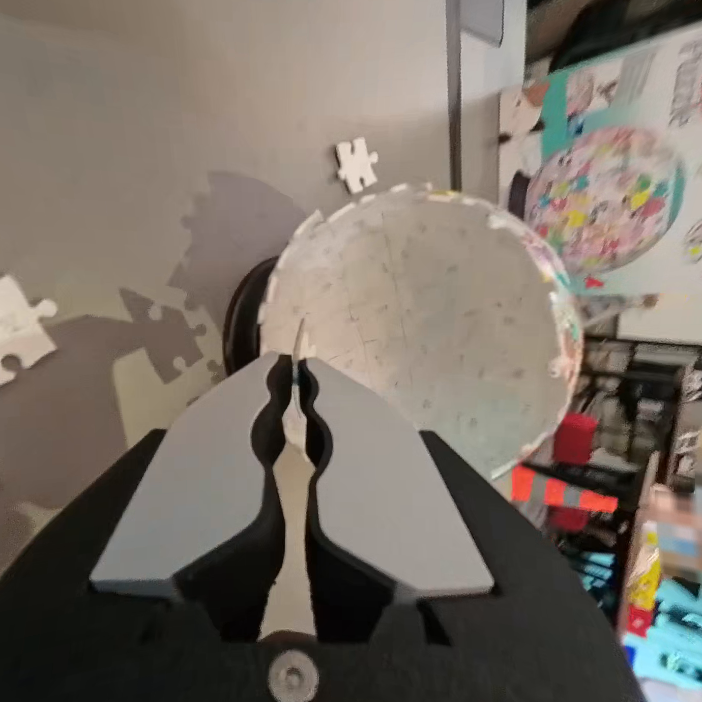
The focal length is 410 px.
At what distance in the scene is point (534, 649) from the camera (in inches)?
2.18

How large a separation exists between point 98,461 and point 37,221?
0.286 feet

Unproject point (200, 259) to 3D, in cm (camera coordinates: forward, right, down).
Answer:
(17.8, -6.7, -3.9)

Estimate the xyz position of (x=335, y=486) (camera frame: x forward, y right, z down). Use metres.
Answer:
(0.078, -0.004, 0.027)

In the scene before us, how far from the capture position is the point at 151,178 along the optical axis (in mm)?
158

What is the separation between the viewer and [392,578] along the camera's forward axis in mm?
62

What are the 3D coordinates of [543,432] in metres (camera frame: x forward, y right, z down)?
(0.151, 0.066, 0.030)

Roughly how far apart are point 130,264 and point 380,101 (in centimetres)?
20.1

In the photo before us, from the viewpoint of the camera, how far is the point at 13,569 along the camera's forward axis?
0.054m

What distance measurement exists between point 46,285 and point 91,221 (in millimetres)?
28

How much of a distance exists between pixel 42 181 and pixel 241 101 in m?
0.098

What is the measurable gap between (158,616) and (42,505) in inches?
4.48

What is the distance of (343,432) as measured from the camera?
9.2 centimetres

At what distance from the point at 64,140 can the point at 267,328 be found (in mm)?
91

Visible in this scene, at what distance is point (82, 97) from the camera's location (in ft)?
0.450

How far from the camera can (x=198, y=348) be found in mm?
178

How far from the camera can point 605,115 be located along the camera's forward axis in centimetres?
39.4

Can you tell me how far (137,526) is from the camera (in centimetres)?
6.4
